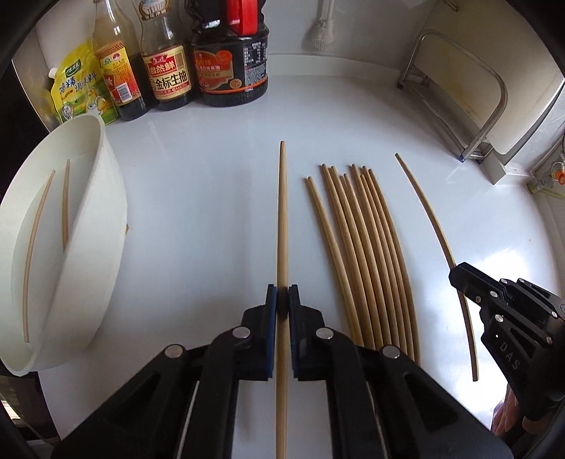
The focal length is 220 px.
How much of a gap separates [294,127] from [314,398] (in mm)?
273

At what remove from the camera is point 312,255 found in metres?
0.17

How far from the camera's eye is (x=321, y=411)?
123 millimetres

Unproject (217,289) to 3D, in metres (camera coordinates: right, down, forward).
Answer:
(-0.050, 0.040, 0.157)

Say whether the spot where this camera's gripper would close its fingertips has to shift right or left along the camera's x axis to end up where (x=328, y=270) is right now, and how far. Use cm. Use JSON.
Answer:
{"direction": "right", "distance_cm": 3.7}

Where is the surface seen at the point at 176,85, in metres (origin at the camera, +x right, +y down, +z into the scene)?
(-0.142, -0.203, 0.212)

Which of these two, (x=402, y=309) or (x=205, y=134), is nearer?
(x=402, y=309)

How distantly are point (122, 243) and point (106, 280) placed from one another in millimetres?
40

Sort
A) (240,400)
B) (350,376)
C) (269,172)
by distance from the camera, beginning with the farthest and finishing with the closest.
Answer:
(269,172) > (240,400) > (350,376)

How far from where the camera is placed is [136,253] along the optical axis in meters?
0.16

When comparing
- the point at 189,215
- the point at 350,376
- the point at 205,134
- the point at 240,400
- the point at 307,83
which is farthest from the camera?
the point at 307,83

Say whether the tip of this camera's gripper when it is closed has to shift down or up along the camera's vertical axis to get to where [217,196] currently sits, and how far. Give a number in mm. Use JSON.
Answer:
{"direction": "up", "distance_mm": 72}

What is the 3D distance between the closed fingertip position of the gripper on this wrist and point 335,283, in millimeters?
55

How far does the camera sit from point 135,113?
0.763 ft

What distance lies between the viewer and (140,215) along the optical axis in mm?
179

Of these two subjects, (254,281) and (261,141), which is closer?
(254,281)

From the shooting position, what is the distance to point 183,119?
0.24 m

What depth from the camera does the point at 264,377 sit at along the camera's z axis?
6.5 centimetres

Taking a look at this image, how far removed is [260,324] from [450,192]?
0.28 m

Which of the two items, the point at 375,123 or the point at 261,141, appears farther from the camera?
the point at 375,123

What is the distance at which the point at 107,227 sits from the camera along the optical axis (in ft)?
0.40

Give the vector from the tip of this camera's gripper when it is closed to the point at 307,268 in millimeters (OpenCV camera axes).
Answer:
(20, -10, 38)

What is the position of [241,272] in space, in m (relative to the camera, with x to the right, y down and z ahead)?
(-0.031, 0.027, 0.164)

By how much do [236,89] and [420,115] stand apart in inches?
12.33

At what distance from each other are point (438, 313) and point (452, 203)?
0.463 feet

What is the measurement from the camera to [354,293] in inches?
6.35

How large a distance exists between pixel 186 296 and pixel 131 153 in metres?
0.20
